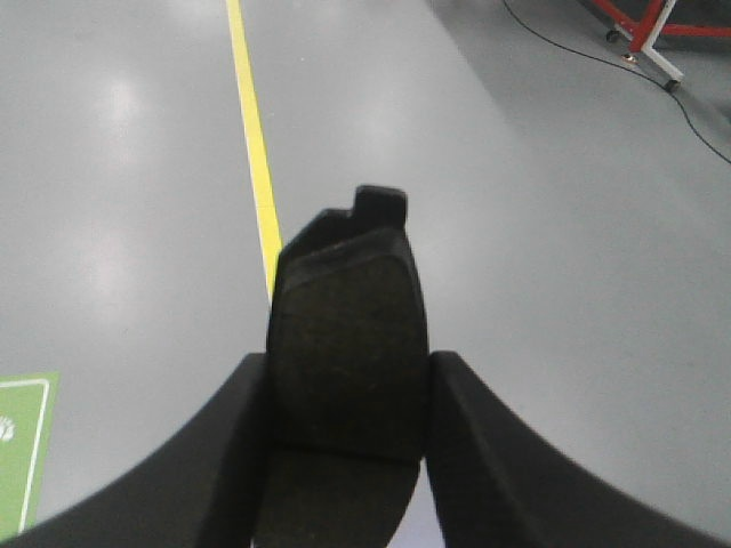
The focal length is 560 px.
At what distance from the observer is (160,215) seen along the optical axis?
1556 millimetres

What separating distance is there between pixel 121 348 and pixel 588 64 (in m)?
2.464

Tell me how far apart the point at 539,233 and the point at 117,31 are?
5.939ft

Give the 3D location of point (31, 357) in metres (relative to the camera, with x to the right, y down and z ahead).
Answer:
(-0.678, 0.231, 1.206)

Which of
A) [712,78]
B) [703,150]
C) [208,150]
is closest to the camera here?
[208,150]

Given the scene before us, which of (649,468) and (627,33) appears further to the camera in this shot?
(627,33)

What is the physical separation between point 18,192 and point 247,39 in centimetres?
120.6

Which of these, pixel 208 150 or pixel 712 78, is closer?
pixel 208 150

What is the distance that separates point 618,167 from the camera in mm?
2089

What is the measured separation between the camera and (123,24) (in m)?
2.323

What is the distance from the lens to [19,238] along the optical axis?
1439mm

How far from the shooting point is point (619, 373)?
4.555ft

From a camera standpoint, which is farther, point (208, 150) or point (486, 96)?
point (486, 96)

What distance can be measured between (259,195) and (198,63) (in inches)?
32.03

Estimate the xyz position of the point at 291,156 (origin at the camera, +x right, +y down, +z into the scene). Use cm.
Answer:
(-19.3, -30.2, 183.8)

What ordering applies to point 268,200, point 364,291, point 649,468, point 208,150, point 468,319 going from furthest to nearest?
point 208,150
point 268,200
point 468,319
point 649,468
point 364,291

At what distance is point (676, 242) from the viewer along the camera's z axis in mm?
1805

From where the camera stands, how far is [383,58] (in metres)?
2.449

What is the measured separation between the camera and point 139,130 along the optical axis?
1822 mm

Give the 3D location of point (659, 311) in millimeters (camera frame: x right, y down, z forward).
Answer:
(854, 171, 1566)

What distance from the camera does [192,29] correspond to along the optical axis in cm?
237.2

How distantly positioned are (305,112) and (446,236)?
2.445 ft

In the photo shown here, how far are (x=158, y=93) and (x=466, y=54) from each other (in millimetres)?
1402
